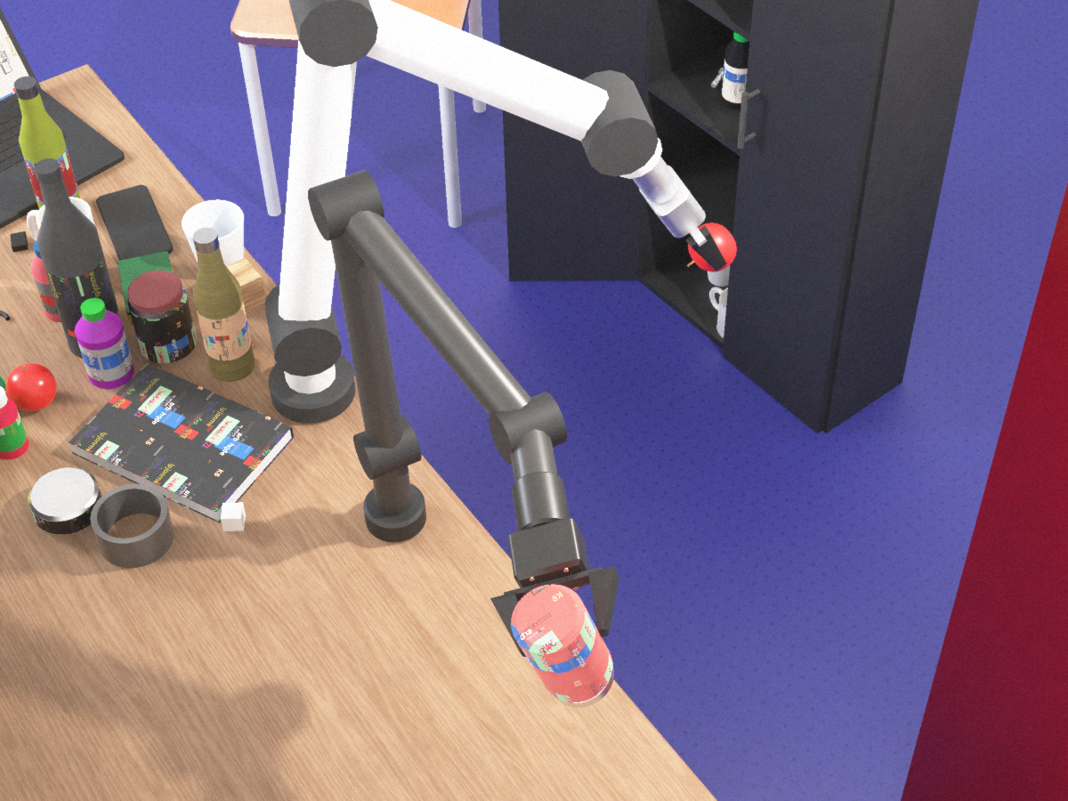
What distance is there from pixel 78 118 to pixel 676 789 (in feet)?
4.690

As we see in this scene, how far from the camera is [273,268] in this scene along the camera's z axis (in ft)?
11.513

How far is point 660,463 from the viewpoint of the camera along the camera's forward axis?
3142mm

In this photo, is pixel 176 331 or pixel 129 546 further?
pixel 176 331

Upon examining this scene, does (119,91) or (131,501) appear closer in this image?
(131,501)

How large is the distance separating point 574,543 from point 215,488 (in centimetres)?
64.4

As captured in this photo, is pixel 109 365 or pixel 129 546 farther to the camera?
pixel 109 365

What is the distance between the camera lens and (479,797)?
73.49 inches

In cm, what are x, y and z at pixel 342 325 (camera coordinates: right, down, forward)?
(-37.4, -14.7, 339.5)

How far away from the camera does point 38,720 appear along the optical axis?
194.2cm

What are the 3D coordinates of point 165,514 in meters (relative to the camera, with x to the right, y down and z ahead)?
(-0.440, 0.136, 2.077)

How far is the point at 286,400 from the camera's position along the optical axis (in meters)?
2.217

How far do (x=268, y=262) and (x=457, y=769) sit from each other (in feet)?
5.979

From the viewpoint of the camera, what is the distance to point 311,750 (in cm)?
191.0

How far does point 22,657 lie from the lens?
2000 millimetres

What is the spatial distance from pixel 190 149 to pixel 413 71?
1.976m

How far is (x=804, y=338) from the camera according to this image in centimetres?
306.6

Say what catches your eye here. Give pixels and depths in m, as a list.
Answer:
- can (64, 500): 2.111 m
- jar (563, 645): 1.558 m
